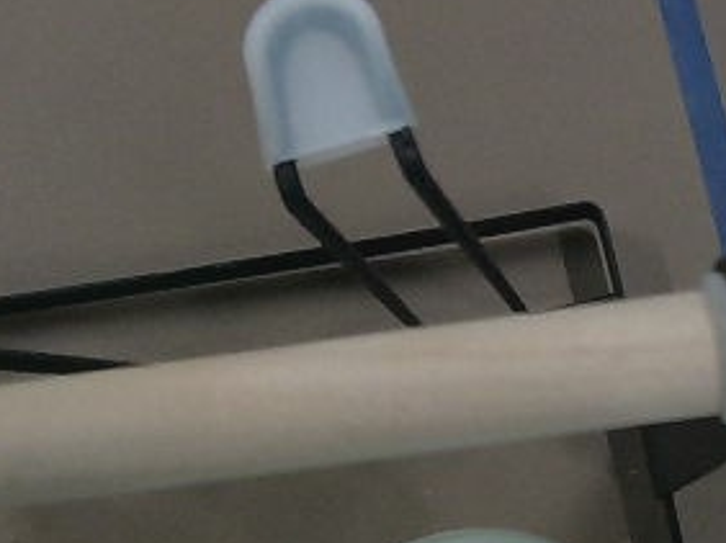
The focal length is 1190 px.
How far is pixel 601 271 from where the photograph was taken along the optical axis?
311 mm

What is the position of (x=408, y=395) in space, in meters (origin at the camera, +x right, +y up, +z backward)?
(0.005, -0.013, -0.130)

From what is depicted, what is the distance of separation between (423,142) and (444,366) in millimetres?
204

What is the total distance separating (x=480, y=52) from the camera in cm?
33.2

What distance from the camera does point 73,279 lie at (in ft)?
1.09

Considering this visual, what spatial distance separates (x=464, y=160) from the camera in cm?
32.5

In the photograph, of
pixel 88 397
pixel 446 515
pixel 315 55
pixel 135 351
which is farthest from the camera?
pixel 135 351

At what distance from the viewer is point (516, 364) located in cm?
12.8

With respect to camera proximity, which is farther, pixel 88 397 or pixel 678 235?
pixel 678 235

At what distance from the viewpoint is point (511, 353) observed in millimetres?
129

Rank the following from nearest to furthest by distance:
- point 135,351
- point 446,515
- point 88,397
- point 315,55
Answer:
point 88,397
point 315,55
point 446,515
point 135,351

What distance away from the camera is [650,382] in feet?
0.41

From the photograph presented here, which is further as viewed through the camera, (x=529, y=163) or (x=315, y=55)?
(x=529, y=163)

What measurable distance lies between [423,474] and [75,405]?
179 mm

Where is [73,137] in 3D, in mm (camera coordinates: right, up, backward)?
(-81, 38, -344)

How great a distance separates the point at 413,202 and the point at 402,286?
24 mm

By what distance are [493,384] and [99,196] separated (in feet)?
0.75

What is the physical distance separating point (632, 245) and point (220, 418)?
0.20 meters

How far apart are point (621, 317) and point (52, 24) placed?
26.6 centimetres

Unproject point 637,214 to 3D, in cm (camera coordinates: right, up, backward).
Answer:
(7.3, 1.5, -31.4)

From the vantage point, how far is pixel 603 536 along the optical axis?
29.5 centimetres

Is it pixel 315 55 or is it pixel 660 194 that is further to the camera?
pixel 660 194

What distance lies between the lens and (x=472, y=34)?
333 mm
